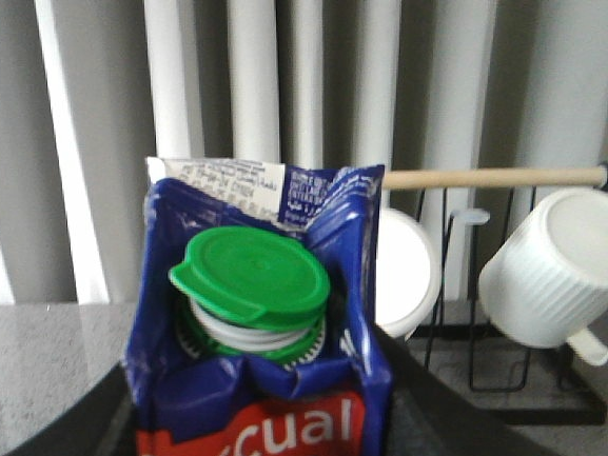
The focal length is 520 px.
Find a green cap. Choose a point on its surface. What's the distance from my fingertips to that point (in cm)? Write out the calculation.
Where the fingertips would meet: pixel (268, 379), depth ≈ 11.6 cm
Green cap: pixel (255, 278), depth ≈ 10.1 cm
Forward = object depth − fingertip depth = 10.1 − 11.6 = -1.5 cm
Right of the fingertips ≈ -0.3 cm
Down from the fingertips ≈ -2.4 cm
Straight-line distance = √(forward² + right² + down²) = √((-1.5)² + (-0.3)² + (-2.4)²) = 2.8 cm
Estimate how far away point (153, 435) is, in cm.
7.4
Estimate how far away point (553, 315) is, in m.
0.35
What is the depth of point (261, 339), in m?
0.10
